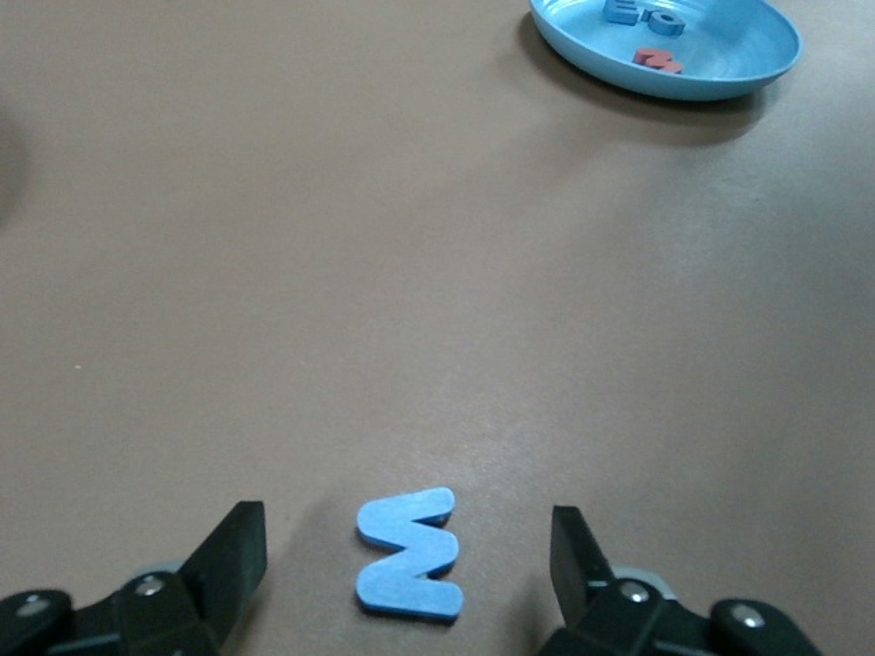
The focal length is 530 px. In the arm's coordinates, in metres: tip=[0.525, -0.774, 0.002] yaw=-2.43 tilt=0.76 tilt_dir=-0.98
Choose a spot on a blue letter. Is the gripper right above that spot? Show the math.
Blue letter: at (397, 584)
Where the gripper would land: (408, 534)
Gap right in the image: about -0.003 m
Gap up in the image: about -0.014 m
Image right, in the arm's axes = (cos(yaw), sin(yaw)) = (cos(-2.43), sin(-2.43)) = (-0.757, -0.653)
Image up, in the arm's axes = (-sin(yaw), cos(yaw)) = (0.653, -0.757)
Move = gap right * image right + gap up * image up = -0.003 * (-0.757, -0.653) + (-0.014) * (0.653, -0.757) = (-0.007, 0.013) m
New position = tip + move = (0.525, -0.774) + (-0.007, 0.013) = (0.518, -0.761) m
Distance to move = sqrt((-0.007)^2 + 0.013^2) = 0.015 m
Lined up (within 0.02 m)? 0.015 < 0.02, so yes
